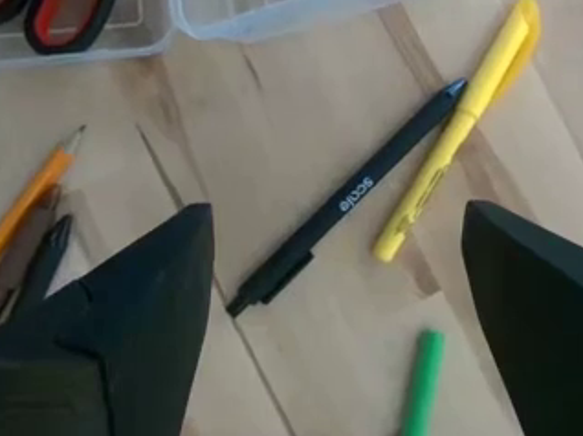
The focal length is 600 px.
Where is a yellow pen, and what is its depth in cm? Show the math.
Location: (512, 46)
Edge pixels: (387, 261), (537, 6)
Apparent size = sqrt((537 - 387)^2 + (261 - 6)^2) = 296 px
True size ≈ 13.7 cm
Depth = focal length * true size / apparent size = 600 * 13.7 / 296 = 27.8 cm
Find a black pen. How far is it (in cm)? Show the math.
Location: (272, 275)
Edge pixels: (232, 316), (464, 84)
Apparent size = sqrt((464 - 232)^2 + (316 - 84)^2) = 328 px
True size ≈ 14.6 cm
Depth = focal length * true size / apparent size = 600 * 14.6 / 328 = 26.7 cm
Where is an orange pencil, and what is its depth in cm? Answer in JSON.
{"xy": [61, 160], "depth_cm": 25.3}
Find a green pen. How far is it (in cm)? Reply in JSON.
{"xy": [422, 391], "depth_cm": 25.8}
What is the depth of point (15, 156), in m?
0.253
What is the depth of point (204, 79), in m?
0.264
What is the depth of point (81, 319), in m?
0.063
